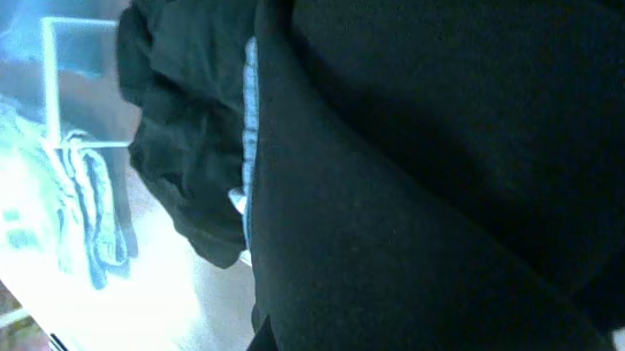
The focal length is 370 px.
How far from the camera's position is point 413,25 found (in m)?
0.164

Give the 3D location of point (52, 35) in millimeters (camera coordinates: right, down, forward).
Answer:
(-250, -135, 352)

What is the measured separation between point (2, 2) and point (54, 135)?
17.4 centimetres

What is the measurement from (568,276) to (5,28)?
563 millimetres

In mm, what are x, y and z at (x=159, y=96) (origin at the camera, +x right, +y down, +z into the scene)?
(-110, -57, 267)

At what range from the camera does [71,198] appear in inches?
16.65

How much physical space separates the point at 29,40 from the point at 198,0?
25.1 centimetres

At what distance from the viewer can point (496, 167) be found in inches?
5.61

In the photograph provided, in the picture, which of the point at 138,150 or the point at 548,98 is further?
the point at 138,150

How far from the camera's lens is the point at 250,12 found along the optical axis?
219 mm

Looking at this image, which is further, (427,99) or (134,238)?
(134,238)

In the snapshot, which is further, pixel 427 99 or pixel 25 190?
pixel 25 190

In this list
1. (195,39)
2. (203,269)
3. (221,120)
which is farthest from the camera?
(203,269)

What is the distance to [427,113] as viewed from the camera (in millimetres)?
153

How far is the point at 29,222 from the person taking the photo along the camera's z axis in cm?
52.6

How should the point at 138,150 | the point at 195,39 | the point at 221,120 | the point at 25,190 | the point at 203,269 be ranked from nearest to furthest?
1. the point at 195,39
2. the point at 221,120
3. the point at 138,150
4. the point at 203,269
5. the point at 25,190

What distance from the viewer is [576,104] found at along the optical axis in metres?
0.143

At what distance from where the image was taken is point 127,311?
1.512 feet

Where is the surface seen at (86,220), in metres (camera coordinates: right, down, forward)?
(-0.261, 0.052, 0.427)

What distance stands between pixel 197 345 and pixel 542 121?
37.6cm

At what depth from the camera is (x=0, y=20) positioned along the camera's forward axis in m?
0.422

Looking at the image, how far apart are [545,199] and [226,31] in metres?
0.190

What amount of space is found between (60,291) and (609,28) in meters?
0.700
